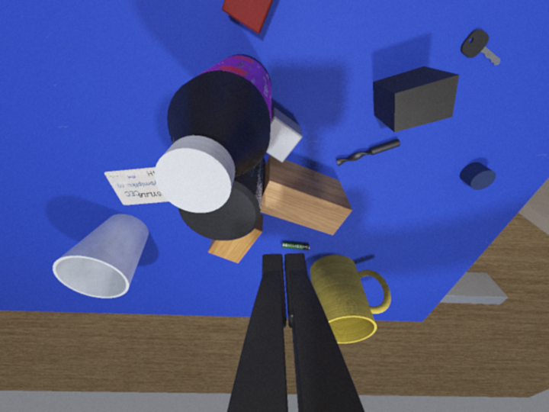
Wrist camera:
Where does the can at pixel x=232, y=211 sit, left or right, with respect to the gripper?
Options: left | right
left
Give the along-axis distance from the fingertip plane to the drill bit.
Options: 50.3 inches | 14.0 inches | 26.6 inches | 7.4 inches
7.4 inches
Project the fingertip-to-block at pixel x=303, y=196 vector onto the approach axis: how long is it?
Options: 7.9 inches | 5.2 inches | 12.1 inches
5.2 inches
